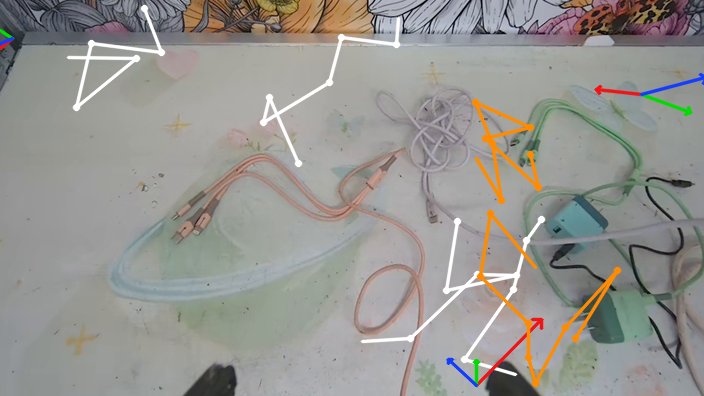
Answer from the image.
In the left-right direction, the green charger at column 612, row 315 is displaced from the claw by 23.3 cm right.
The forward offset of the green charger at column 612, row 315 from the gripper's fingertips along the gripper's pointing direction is 18.5 cm.
